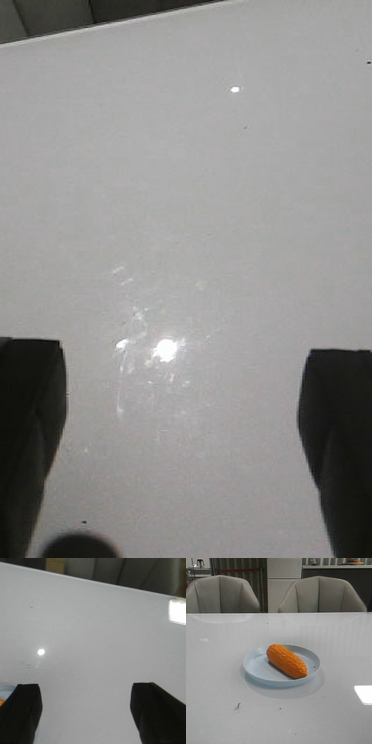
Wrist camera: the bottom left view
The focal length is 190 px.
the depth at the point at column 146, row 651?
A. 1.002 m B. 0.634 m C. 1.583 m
B. 0.634 m
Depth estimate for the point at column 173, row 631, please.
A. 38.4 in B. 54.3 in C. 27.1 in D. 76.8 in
C. 27.1 in
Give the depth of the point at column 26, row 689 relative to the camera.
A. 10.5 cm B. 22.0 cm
A. 10.5 cm
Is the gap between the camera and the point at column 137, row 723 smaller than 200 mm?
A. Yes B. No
A. Yes
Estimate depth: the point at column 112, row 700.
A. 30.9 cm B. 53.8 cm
B. 53.8 cm
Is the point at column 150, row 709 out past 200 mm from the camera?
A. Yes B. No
B. No
